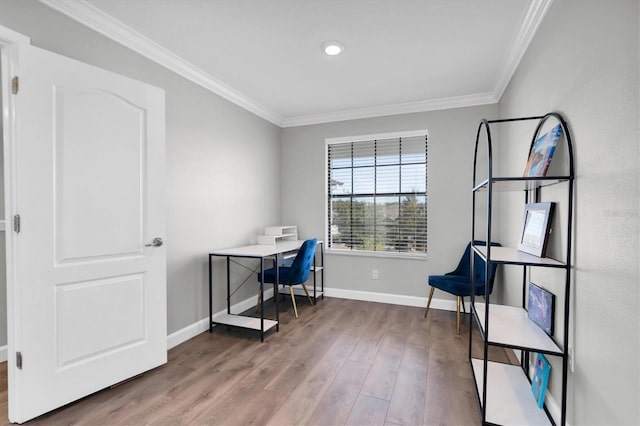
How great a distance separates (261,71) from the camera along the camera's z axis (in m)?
2.89

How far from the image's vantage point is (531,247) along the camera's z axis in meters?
1.79

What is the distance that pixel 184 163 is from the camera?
2814 millimetres

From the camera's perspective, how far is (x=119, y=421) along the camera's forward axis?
1.71 m

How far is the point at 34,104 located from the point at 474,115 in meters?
3.77

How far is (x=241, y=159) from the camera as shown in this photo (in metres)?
3.61

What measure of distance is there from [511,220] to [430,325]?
1.29 metres

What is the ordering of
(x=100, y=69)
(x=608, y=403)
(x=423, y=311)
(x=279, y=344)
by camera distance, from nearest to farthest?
(x=608, y=403) → (x=100, y=69) → (x=279, y=344) → (x=423, y=311)

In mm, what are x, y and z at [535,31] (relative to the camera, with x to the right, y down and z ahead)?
(1418, -1194, 2055)

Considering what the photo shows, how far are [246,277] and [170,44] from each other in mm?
2424

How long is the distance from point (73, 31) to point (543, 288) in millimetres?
3318

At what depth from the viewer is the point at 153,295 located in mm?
2203

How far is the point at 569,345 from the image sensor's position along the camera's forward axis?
153cm

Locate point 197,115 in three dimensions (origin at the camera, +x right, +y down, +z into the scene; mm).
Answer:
(-1163, -926, 2965)

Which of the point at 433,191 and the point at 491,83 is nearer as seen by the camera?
the point at 491,83

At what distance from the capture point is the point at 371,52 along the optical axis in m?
2.53

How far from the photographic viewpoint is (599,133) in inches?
50.2

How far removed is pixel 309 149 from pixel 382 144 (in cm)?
99

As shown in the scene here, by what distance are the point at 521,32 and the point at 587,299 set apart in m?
1.85

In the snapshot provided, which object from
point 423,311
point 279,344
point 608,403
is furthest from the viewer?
point 423,311

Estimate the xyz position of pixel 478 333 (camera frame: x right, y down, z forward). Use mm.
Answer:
(1515, 1151, 2984)

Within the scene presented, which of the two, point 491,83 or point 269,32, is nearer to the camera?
point 269,32

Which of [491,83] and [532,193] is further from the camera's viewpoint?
[491,83]
